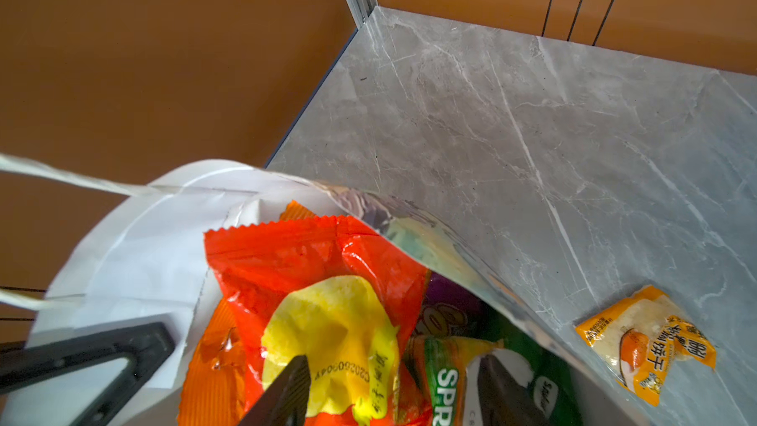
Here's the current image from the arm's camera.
Input: In a mirror-image copy of this photo, is the red snack packet at <266, 261> to the left or right of the small orange packet at <641, 334>?
Output: Right.
Input: To get the red snack packet at <266, 261> sliding away from the small orange packet at <641, 334>, which side of it do I hit, left or right, camera view?
Output: Right.
